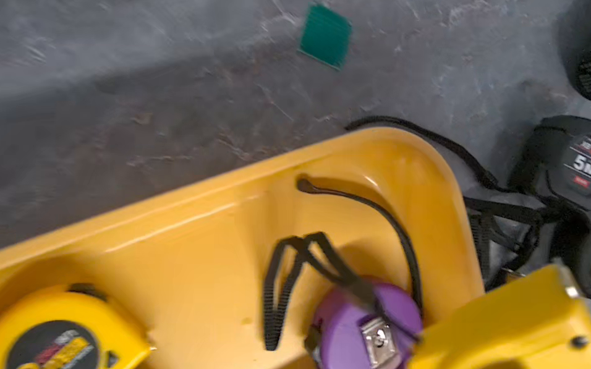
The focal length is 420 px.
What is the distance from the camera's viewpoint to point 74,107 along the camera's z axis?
226mm

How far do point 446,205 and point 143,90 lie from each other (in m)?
0.173

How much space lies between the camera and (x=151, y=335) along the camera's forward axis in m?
0.233

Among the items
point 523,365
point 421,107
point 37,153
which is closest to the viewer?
point 523,365

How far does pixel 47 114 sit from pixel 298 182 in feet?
0.422

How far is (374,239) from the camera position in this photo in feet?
0.887

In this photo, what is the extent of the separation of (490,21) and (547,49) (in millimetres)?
61

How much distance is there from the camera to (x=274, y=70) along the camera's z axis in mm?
252

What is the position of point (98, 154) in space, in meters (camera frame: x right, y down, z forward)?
(-0.097, -0.013, 0.228)

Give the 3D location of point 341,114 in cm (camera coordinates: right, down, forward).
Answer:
(3.1, -4.1, 26.4)

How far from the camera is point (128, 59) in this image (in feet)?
0.762

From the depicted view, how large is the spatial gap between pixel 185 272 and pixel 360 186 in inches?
4.57

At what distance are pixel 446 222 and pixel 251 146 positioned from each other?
0.393ft

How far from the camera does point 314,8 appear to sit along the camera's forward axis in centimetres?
25.9

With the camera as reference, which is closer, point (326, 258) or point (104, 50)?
point (104, 50)

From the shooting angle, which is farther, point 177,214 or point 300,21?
point 300,21

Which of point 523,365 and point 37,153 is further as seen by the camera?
point 37,153

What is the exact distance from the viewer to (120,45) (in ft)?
0.759

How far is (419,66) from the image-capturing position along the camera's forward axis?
27.9 cm

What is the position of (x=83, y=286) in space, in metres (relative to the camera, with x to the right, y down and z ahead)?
(-0.098, 0.046, 0.211)

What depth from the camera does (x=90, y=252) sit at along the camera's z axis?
0.224 metres

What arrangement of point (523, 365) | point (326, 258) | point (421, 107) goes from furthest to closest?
point (421, 107)
point (326, 258)
point (523, 365)

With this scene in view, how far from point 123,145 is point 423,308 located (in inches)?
7.87
